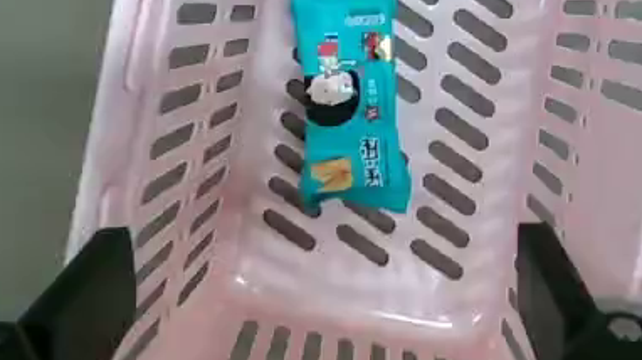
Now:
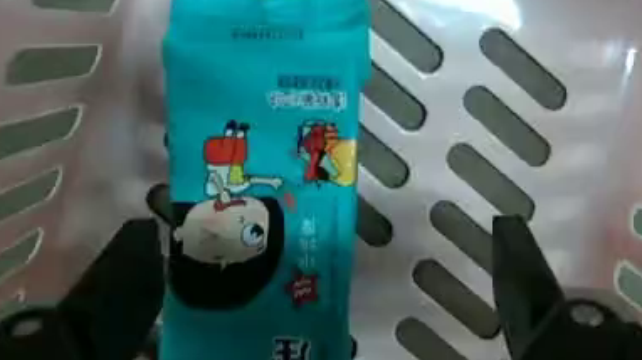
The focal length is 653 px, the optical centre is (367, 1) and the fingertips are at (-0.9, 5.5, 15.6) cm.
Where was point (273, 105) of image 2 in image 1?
[348, 25]
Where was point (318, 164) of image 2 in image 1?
[373, 51]
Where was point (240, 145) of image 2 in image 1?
[334, 46]
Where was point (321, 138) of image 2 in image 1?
[373, 39]
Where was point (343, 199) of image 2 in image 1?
[387, 68]
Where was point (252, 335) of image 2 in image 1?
[350, 137]
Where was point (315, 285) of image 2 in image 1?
[378, 111]
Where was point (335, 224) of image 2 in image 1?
[385, 81]
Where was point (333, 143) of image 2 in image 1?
[379, 41]
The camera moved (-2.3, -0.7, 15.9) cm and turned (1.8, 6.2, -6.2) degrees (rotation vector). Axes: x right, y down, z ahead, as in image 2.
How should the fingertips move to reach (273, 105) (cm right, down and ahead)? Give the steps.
In image 1: (348, 25)
Lens distortion: small
Corrected for the turn = (348, 25) rotated by (-1.8, -6.2, 6.2) degrees = (273, 40)
Disparity in y = 40 - 105 = -65 px
Pixels from centre = 40 - 1 = 39 px
Depth = (focal length × move down - pixels from centre × move ahead) / disparity = (653 × (-0.7) - 39 × 15.9) / (-65) = (-457.1 - 620.1) / (-65) = -1077.2 / (-65) = 16.6 cm
Right of the camera = (x - centre x) × depth / focal length = (273 - 367) × 16.6 / 653 = -2.4 cm
Down from the camera = (y - centre y) × depth / focal length = (105 - 1) × 16.6 / 653 = 2.6 cm
From the fingertips = (right, down, depth) - fingertips = (-2.4, 2.6, 16.6) - (-0.9, 5.5, 15.6) = (-1.5, -2.9, 1.0) cm
Between the fingers? no
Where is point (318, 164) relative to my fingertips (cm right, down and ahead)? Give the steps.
In image 1: (373, 51)
Lens distortion: small
Corrected for the turn = (373, 51) rotated by (-1.8, -6.2, 6.2) degrees = (296, 69)
Disparity in y = 69 - 164 = -95 px
Pixels from centre = 69 - 1 = 68 px
Depth = (focal length × move down - pixels from centre × move ahead) / disparity = (653 × (-0.7) - 68 × 15.9) / (-95) = (-457.1 - 1081.2) / (-95) = -1538.3 / (-95) = 16.2 cm
Right of the camera = (x - centre x) × depth / focal length = (318 - 367) × 16.2 / 653 = -1.2 cm
Down from the camera = (y - centre y) × depth / focal length = (164 - 1) × 16.2 / 653 = 4.0 cm
From the fingertips = (right, down, depth) - fingertips = (-1.2, 4.0, 16.2) - (-0.9, 5.5, 15.6) = (-0.3, -1.5, 0.6) cm
Between the fingers? maybe
